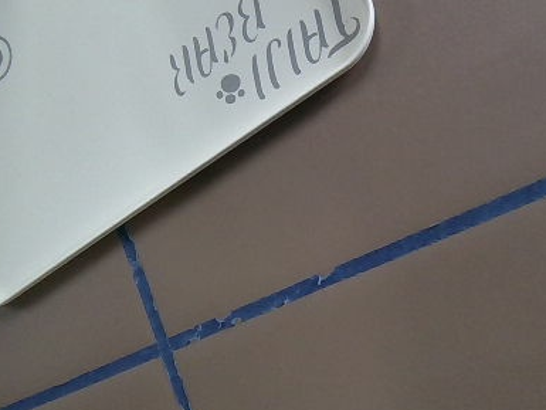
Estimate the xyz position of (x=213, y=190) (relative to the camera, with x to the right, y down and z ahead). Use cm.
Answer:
(-3.9, -0.9, 44.5)

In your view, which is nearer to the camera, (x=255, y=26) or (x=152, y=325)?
(x=255, y=26)

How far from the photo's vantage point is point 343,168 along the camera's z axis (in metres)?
0.404

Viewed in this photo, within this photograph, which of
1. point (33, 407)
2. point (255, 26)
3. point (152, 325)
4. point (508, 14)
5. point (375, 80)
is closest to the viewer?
point (508, 14)

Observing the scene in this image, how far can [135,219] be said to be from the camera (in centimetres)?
47.1

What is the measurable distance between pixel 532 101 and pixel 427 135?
61 mm

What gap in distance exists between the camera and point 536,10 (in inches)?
14.08

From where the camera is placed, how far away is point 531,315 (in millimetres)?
351

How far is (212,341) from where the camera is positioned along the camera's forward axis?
1.444 ft

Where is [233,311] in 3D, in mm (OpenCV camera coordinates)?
(-26, 70, 434)

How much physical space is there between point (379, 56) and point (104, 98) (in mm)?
205

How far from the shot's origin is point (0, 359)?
1.718ft

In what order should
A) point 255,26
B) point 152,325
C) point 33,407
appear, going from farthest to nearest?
1. point 33,407
2. point 152,325
3. point 255,26

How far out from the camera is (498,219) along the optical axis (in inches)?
14.22

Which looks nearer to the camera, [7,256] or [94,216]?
[94,216]

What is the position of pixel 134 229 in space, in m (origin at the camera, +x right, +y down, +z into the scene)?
(-0.097, 0.017, 0.472)

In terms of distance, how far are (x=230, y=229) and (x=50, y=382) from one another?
0.193 meters

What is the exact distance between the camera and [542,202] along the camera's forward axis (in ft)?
1.152

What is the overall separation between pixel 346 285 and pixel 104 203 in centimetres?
19.1

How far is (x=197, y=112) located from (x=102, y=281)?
0.141 meters

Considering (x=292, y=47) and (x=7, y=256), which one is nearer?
(x=292, y=47)

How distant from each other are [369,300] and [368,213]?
2.08 inches

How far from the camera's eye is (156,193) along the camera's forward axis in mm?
453
